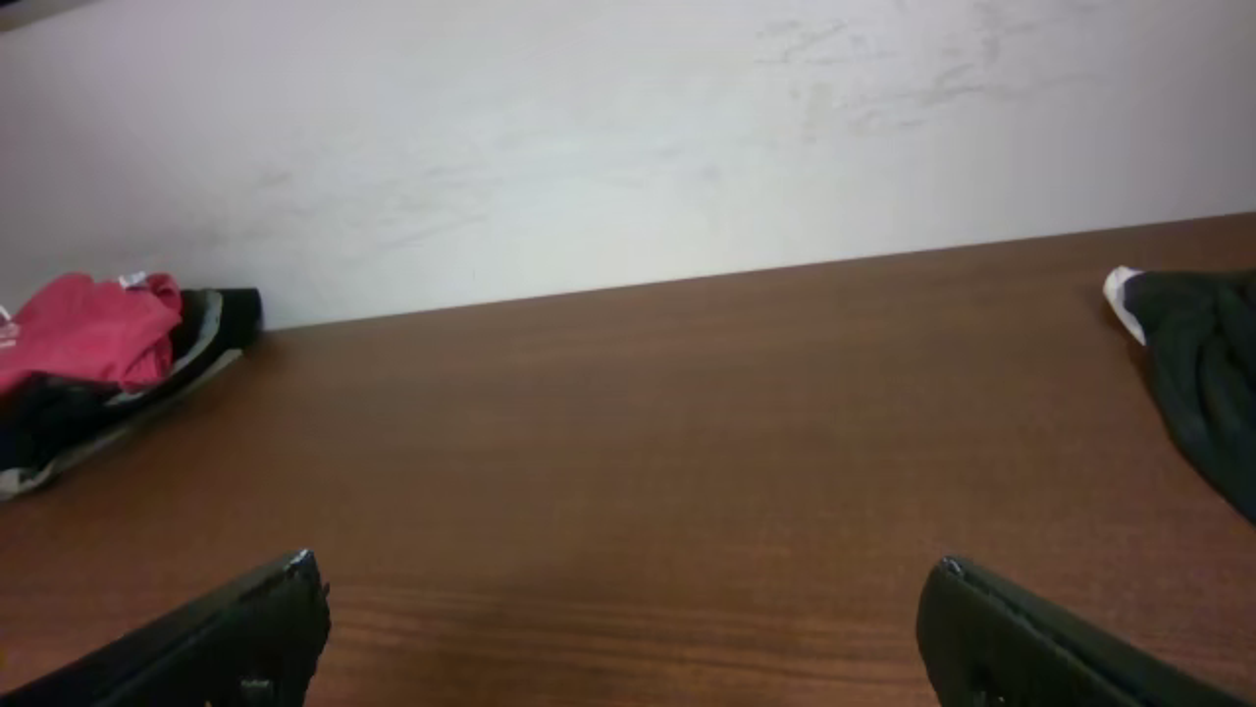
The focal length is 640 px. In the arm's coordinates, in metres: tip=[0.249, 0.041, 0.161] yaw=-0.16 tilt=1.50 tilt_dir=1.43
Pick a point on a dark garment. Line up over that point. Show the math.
Dark garment: at (1192, 307)
Spot straight below the gripper: below the picture
Offset right in the picture ~ 0.312 m
Offset up in the picture ~ 0.279 m
Picture right, in the arm's axes = (cos(yaw), sin(yaw)) = (cos(-0.16), sin(-0.16)) = (0.987, -0.159)
Picture up, in the arm's axes = (-sin(yaw), cos(yaw)) = (0.159, 0.987)
Move = offset right * picture right + offset up * picture up = 0.312 * (0.987, -0.159) + 0.279 * (0.159, 0.987) = (0.352, 0.226) m
Target = tip + move = (0.249, 0.041) + (0.352, 0.226) = (0.601, 0.267) m
Distance to move = sqrt(0.352**2 + 0.226**2) = 0.418 m
Lined up before moving (within 0.02 m)? 0.418 >= 0.02, so no
